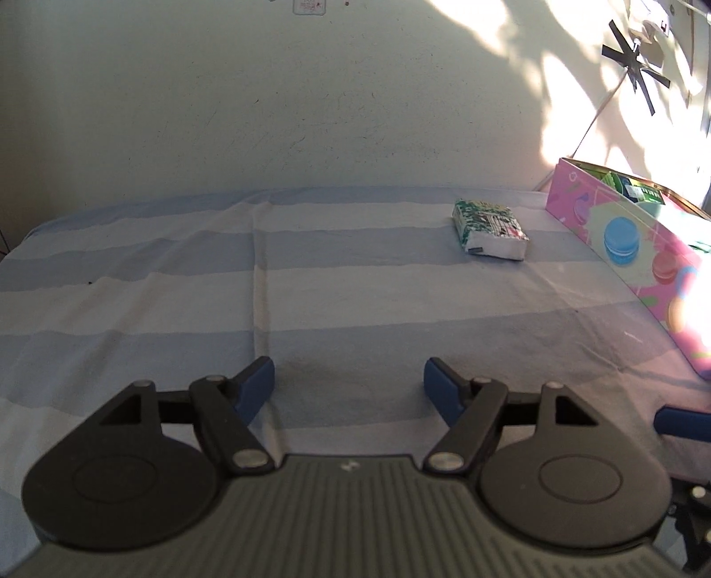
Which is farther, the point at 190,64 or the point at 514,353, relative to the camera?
the point at 190,64

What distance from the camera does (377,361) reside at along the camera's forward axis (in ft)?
0.560

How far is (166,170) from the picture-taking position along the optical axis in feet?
1.108

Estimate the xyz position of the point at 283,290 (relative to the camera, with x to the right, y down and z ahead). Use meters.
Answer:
(-0.042, 0.002, 0.215)

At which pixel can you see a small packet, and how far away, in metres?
[491, 234], 0.242 metres

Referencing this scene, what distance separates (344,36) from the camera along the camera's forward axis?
10.97 inches

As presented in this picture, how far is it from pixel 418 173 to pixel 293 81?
0.190 metres

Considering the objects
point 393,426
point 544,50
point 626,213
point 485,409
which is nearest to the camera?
point 485,409

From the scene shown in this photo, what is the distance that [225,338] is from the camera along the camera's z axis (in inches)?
7.06

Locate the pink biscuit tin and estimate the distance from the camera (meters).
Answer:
[622, 248], 0.235 meters

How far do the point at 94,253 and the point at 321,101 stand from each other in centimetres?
28.5

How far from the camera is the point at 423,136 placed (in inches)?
14.31

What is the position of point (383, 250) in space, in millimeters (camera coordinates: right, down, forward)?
(28, -29, 259)

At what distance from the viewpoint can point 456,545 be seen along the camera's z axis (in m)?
0.039

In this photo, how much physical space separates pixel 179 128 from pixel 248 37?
0.129 metres

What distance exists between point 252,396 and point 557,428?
3.93 inches

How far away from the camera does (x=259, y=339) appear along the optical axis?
0.180 meters

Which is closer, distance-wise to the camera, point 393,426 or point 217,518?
point 217,518

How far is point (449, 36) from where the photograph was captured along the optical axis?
0.933 ft
